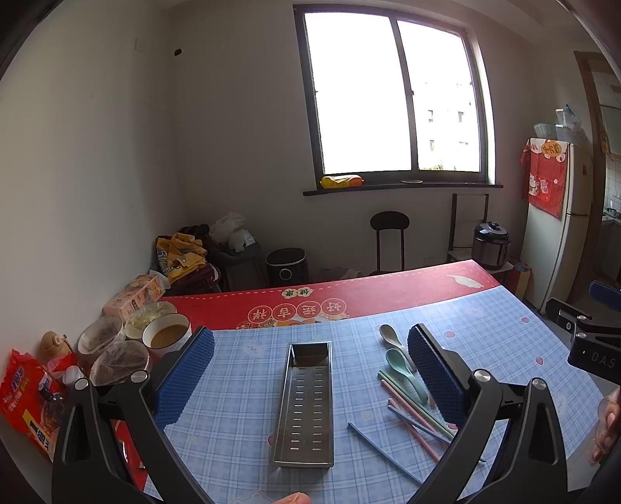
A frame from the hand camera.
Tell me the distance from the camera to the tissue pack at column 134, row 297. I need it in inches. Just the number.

26.5

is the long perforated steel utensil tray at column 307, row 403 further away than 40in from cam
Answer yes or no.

no

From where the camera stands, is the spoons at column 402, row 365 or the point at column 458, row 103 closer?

spoons at column 402, row 365

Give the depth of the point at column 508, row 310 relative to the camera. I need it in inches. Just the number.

19.9

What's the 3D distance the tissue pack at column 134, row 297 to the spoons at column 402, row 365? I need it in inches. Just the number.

33.5

